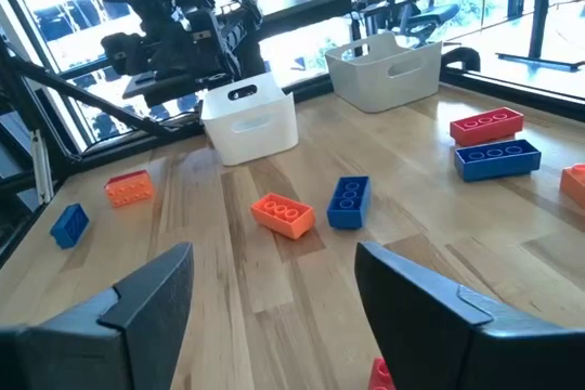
### Sliding the blue block at (502, 158) straight sideways out of the frame, which way is the longer trip, right or left?
A. left
B. right
A.

### Suppose each object is pasted where the other one was. Is the blue block at (502, 158) now to the right or left of the orange block at (285, 216)?
A. left
B. right
A.

### To make the red block at (494, 125) bump the orange block at (285, 216) by a sideways shove, should the shove go rightward or leftward, as the camera sees it?
A. leftward
B. rightward
A.

### Sliding a ruler held flat across the picture from its top edge downward, which of the orange block at (285, 216) or the red block at (494, 125) does the ruler reach first?
A. the orange block
B. the red block
B.

